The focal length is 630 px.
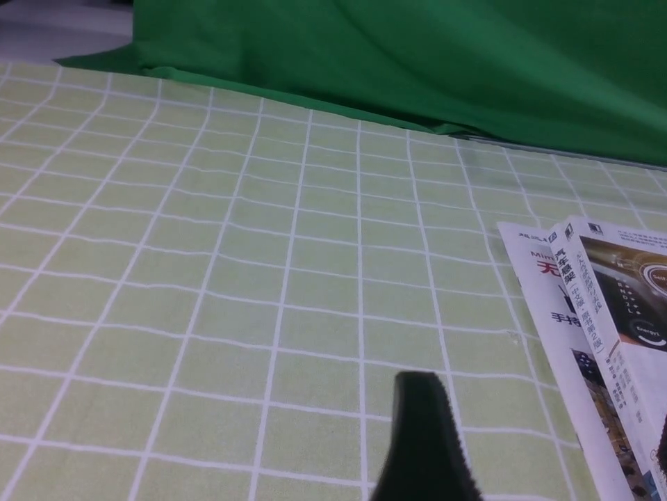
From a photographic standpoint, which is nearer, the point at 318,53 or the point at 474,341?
the point at 474,341

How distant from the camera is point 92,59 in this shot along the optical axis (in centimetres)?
61.8

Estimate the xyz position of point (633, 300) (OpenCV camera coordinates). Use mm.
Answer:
(163, 27, 346)

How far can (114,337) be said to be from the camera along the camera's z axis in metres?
0.31

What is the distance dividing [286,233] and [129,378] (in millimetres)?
160

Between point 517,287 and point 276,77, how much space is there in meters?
0.33

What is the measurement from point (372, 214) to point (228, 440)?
23.0cm

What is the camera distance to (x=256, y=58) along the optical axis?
0.61 meters

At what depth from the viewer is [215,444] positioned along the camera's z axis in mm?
268

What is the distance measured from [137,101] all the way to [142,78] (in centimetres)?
5.5

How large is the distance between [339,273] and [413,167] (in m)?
0.18

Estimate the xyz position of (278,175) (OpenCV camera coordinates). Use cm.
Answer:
(-4.3, -5.9, 48.7)

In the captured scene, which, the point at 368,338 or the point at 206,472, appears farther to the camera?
the point at 368,338

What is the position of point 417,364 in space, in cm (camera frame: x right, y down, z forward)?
(4.4, 6.0, 33.1)

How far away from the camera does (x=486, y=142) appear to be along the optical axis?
60.2cm

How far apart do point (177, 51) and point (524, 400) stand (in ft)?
1.50

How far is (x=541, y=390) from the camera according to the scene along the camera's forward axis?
1.072 feet

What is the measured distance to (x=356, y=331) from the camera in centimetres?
34.5

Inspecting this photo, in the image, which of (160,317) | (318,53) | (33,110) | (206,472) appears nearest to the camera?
(206,472)

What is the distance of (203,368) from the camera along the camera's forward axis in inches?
11.96

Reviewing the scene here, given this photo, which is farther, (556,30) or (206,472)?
(556,30)

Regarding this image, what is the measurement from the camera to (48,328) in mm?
311

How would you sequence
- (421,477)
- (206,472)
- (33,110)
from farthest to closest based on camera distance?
1. (33,110)
2. (206,472)
3. (421,477)
